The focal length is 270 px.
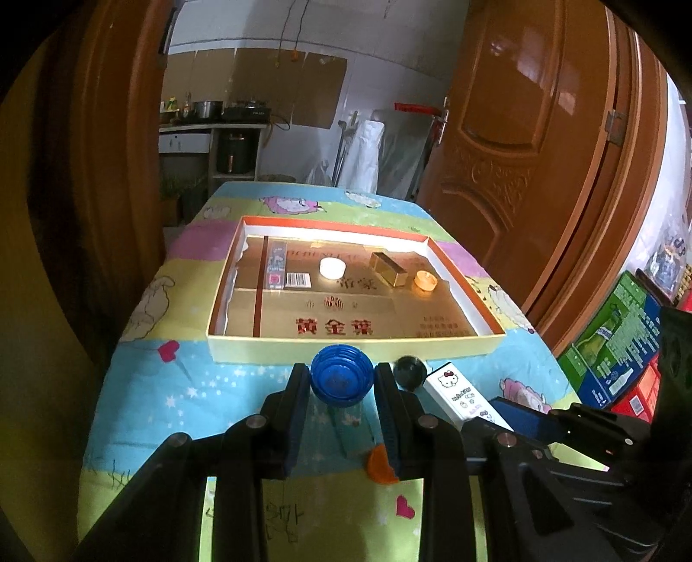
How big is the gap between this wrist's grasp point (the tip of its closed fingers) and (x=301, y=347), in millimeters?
75

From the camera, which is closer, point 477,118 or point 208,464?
point 208,464

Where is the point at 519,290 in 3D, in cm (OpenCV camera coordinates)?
(49.8, -3.4, 63.3)

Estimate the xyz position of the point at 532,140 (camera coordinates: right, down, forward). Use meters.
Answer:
(0.547, -0.470, 0.513)

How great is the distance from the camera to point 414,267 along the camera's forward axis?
38.0cm

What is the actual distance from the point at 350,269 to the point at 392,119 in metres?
2.060

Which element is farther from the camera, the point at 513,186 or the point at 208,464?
the point at 513,186

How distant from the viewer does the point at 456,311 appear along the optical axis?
0.320m

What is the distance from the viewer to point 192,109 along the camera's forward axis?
1.183 meters

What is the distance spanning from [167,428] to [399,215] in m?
0.586

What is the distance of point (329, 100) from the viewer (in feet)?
5.474

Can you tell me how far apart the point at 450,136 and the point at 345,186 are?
0.765 m

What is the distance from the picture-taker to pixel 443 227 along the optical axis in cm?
102.1

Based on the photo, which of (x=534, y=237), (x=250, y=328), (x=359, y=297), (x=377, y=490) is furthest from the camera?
(x=534, y=237)

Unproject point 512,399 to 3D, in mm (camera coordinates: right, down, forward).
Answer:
(180, 103, 226)

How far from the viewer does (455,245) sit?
0.524m

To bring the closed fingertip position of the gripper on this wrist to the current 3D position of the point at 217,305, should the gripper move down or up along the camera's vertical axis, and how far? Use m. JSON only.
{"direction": "up", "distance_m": 0.032}

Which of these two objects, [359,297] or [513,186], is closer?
[359,297]

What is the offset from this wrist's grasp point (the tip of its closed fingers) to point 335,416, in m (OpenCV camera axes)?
(-0.005, 0.050, 0.054)

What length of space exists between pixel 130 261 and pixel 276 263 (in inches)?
6.58

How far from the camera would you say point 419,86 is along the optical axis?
1670mm

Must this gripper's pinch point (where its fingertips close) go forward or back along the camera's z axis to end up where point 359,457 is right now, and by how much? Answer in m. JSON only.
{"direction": "forward", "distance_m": 0.034}

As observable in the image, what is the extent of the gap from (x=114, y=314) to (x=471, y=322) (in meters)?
0.406

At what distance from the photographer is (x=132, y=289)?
0.220 m

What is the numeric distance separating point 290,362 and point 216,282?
13.6cm

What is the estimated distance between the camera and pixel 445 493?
0.049 m

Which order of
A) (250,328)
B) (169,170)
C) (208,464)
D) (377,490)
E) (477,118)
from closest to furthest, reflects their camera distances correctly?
(208,464)
(377,490)
(250,328)
(477,118)
(169,170)
